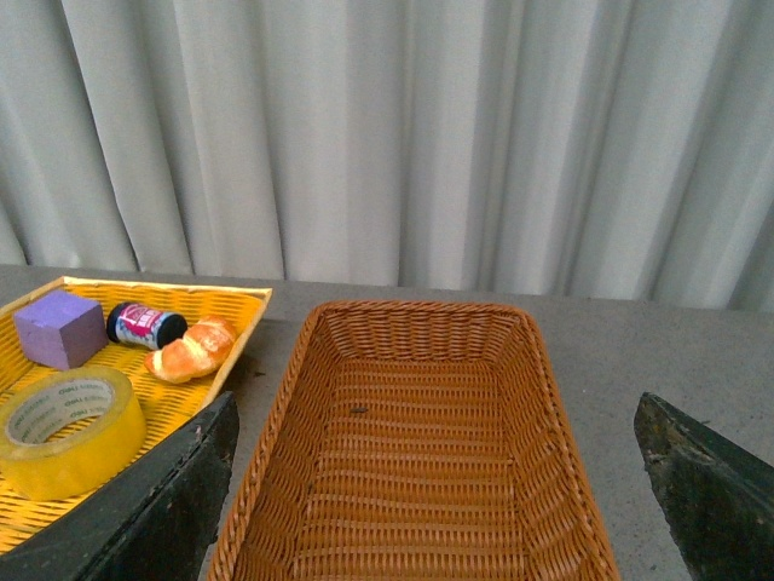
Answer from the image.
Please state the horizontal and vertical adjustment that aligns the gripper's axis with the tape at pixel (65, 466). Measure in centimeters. left 26, down 23
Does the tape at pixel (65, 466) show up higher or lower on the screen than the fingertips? lower
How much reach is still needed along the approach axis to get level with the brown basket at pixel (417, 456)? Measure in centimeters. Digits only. 22
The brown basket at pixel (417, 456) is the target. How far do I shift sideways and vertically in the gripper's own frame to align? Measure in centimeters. right 2, down 26
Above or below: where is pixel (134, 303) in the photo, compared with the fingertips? above
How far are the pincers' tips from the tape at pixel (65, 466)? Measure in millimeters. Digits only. 393
